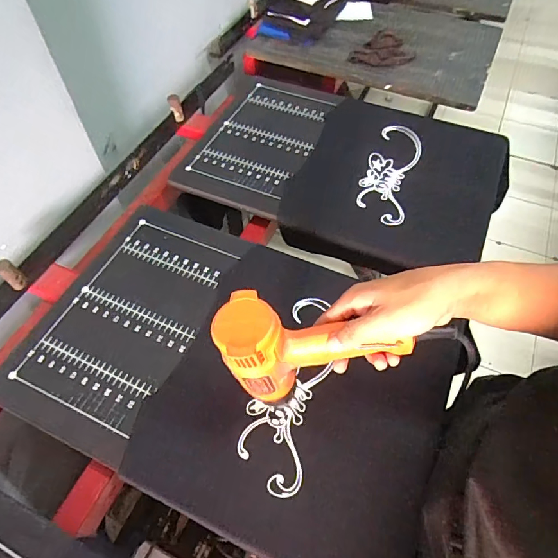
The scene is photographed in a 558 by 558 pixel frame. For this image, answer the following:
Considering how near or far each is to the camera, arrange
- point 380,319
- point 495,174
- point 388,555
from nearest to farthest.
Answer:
point 380,319 < point 388,555 < point 495,174

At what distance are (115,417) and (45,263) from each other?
362mm

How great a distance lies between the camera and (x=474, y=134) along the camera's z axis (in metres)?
0.887

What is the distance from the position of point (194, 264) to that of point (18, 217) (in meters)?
0.327

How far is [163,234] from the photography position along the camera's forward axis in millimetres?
739

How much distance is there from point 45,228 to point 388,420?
0.672 meters

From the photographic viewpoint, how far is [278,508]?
49.8 centimetres

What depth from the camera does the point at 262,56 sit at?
44.22 inches

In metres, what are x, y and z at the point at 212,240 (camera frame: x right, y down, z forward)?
(-0.120, -0.069, 0.735)

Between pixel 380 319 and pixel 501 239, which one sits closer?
pixel 380 319

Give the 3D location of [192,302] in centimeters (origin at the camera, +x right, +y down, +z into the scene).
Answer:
(-14.0, 3.7, 66.3)

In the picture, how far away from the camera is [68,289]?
0.677 meters

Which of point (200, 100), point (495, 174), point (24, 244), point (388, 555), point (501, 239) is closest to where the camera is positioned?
point (388, 555)

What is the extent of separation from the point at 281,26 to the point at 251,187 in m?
0.577

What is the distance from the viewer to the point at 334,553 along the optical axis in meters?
0.478

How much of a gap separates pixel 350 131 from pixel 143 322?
23.36 inches

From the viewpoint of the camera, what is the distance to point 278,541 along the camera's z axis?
0.478 meters

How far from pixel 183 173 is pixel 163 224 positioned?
14.0 centimetres

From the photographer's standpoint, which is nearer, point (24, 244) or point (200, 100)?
point (24, 244)

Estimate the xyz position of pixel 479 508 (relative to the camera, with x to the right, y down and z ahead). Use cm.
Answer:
(16.3, 18.7, 33.8)

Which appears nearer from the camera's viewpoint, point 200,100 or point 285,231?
point 285,231

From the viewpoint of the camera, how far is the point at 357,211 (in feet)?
2.539

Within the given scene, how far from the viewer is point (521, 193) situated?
204.4cm
